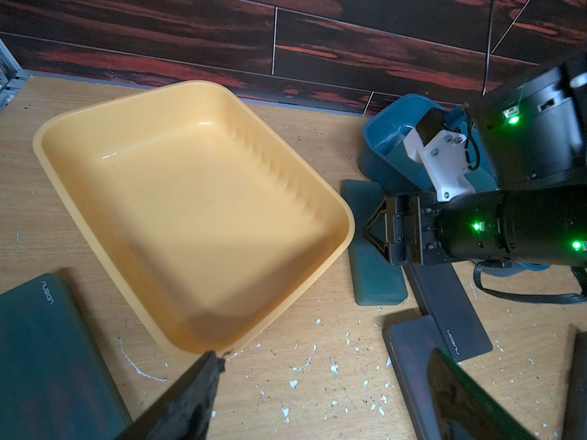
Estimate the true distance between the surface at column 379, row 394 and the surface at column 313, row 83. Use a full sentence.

The distance separating the surface at column 379, row 394 and the surface at column 313, row 83 is roughly 51.5 cm.

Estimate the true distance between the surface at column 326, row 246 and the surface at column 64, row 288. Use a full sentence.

The distance separating the surface at column 326, row 246 and the surface at column 64, row 288 is roughly 29.4 cm.

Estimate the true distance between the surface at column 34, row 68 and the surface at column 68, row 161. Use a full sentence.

The distance separating the surface at column 34, row 68 and the surface at column 68, row 161 is roughly 26.3 cm.

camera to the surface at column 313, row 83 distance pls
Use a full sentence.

From where the picture was taken, the surface at column 313, row 83 is about 51.1 cm away.

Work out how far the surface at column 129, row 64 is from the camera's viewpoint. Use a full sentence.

In camera coordinates, the surface at column 129, row 64 has a depth of 46.5 cm.

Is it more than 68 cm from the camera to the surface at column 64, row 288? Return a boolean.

false

